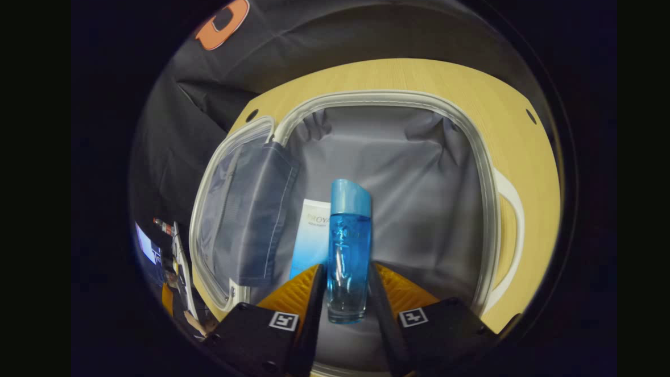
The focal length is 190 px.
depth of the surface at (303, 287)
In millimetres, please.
102 millimetres
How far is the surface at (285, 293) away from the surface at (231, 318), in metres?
0.042 metres
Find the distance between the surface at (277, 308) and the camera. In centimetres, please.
7.5 centimetres
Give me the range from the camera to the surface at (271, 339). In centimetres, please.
4.6 centimetres
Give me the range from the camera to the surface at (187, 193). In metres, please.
0.768 metres
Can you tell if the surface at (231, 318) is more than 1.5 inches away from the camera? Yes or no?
Yes
